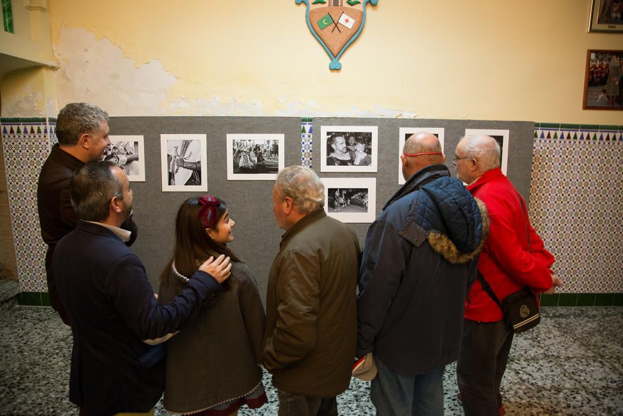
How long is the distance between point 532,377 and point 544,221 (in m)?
1.99

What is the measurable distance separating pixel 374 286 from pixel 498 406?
56.6 inches

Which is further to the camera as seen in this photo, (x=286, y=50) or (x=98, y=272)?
(x=286, y=50)

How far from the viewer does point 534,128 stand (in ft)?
13.1

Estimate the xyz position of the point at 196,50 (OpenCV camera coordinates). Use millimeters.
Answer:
(-1231, -1682, 3775)

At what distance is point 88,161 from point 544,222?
4614 millimetres

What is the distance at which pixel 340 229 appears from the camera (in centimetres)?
166

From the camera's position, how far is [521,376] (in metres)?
2.94

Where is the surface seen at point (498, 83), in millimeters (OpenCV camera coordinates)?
(2093, -1391, 3953)

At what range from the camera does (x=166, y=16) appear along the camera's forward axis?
372 centimetres

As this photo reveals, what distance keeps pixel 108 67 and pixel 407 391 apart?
4.13 meters

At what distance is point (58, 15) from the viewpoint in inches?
147

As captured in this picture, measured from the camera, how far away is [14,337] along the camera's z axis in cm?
343

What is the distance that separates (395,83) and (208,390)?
347 cm

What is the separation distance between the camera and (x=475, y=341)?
2.09 metres

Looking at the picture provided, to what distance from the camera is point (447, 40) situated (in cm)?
387

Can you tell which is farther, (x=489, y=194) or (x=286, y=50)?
(x=286, y=50)

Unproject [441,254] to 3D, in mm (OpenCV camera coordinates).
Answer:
(605, 217, 1641)

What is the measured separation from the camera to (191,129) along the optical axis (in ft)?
12.2

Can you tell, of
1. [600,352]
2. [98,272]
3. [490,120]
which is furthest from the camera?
[490,120]

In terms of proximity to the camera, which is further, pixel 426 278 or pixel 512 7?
pixel 512 7

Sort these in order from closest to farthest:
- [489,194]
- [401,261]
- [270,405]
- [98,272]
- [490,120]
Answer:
[98,272] → [401,261] → [489,194] → [270,405] → [490,120]

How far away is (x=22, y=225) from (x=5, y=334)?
3.96 feet
